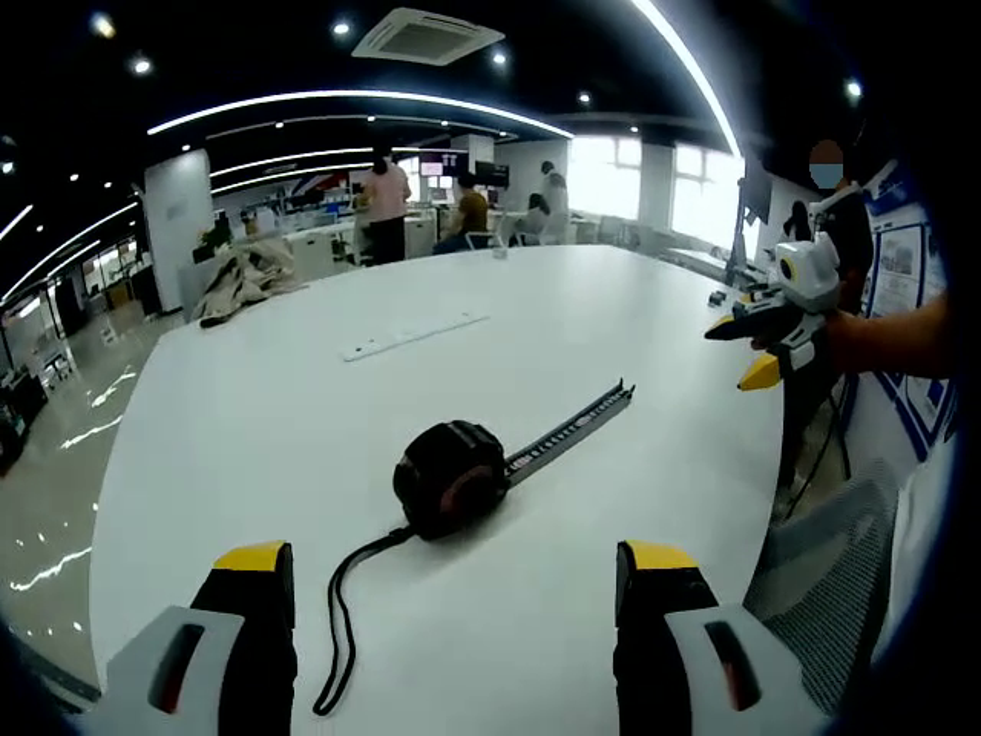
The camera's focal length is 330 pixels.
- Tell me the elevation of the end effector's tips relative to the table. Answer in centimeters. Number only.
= 12.5
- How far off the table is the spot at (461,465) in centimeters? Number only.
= 7.7
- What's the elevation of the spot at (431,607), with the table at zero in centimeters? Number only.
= 0.0
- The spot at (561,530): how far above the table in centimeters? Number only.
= 0.0
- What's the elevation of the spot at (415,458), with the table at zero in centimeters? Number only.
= 7.6
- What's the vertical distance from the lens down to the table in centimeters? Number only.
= 23.8
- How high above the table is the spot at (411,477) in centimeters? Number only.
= 6.5
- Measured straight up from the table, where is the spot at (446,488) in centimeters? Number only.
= 6.4
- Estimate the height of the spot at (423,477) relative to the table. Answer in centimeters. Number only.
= 6.9
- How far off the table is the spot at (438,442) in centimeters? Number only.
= 8.3
